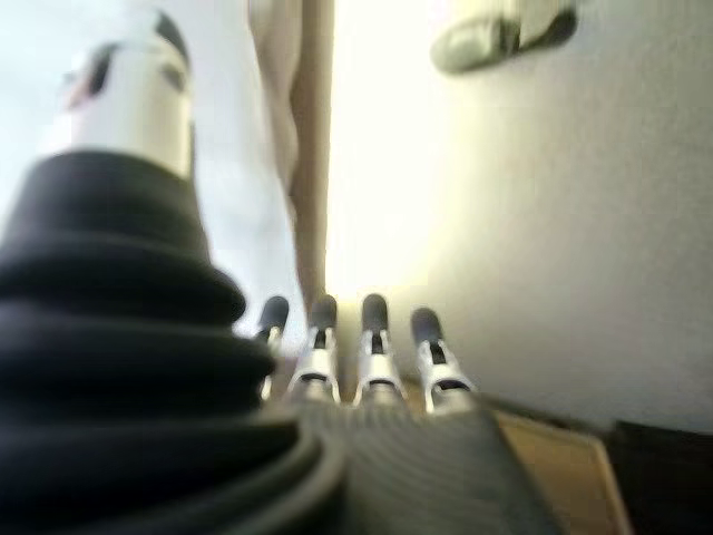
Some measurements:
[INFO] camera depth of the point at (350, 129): 0.61 metres.
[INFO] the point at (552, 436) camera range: 0.65 metres.
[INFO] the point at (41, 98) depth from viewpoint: 0.30 metres.
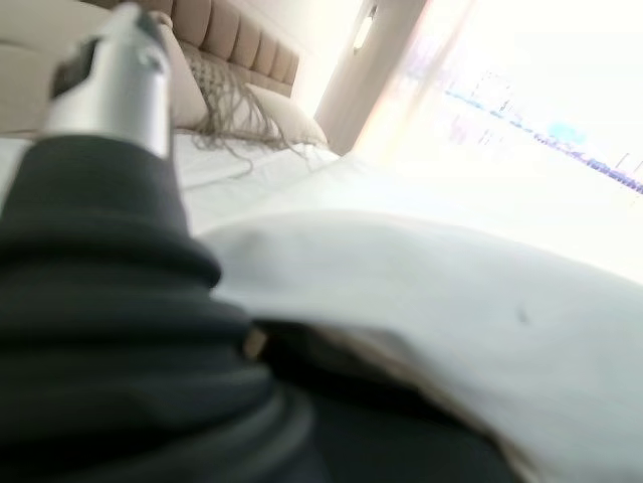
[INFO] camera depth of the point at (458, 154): 3.10 metres.
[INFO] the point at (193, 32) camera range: 1.18 metres.
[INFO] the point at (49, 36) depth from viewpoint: 0.62 metres.
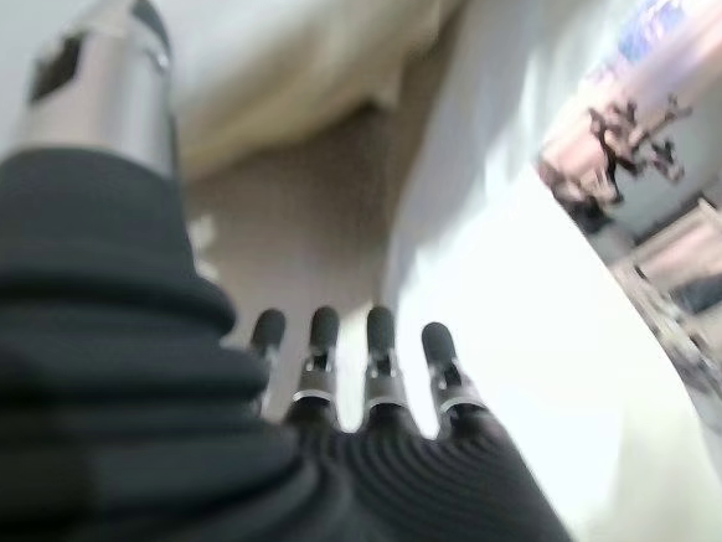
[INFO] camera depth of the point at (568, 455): 0.53 metres.
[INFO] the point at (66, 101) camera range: 0.06 metres.
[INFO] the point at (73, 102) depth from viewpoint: 0.07 metres.
